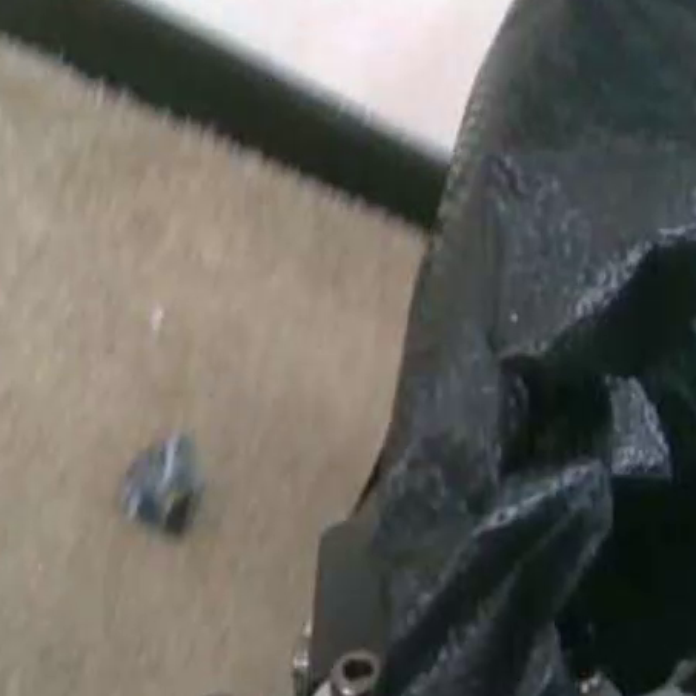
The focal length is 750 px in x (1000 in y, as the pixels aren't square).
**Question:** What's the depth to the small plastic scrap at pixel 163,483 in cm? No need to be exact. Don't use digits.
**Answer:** Forty centimetres.

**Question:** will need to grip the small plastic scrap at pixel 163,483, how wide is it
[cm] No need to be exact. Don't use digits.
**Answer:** Four centimetres.

